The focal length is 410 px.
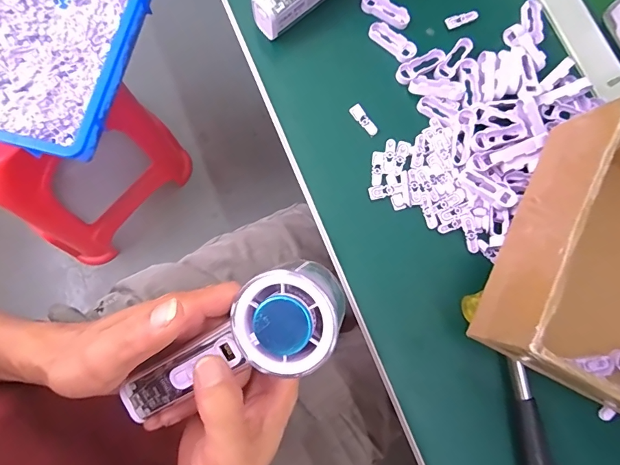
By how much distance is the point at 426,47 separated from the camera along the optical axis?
41.3cm

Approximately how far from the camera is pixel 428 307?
1.273 ft

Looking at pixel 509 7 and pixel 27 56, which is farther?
pixel 27 56

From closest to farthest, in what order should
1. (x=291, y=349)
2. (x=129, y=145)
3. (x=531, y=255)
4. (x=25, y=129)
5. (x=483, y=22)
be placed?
(x=291, y=349), (x=531, y=255), (x=483, y=22), (x=25, y=129), (x=129, y=145)

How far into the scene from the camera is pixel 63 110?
23.75 inches

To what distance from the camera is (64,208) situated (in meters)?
0.80

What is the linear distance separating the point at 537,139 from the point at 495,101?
2.06 inches

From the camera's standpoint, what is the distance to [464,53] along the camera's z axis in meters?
0.41

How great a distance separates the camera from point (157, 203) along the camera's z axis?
109.8 cm

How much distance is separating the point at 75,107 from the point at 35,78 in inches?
3.35

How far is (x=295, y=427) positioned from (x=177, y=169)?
747 millimetres

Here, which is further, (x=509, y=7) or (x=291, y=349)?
(x=509, y=7)

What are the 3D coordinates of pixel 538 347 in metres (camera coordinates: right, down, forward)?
(0.143, 0.072, 0.266)

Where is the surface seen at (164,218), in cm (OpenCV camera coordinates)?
(-40.7, -3.9, 111.1)

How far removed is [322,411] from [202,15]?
3.927ft

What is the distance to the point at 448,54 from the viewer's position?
15.97 inches

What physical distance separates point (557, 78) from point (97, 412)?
20.09 inches

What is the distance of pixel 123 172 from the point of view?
2.779 feet

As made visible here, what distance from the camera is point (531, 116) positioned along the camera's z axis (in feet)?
1.27

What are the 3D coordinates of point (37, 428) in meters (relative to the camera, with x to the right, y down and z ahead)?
(-0.189, 0.136, 0.268)

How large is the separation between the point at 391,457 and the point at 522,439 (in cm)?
80.6

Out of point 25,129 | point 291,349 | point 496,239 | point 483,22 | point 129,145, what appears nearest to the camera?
point 291,349

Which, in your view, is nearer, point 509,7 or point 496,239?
point 496,239
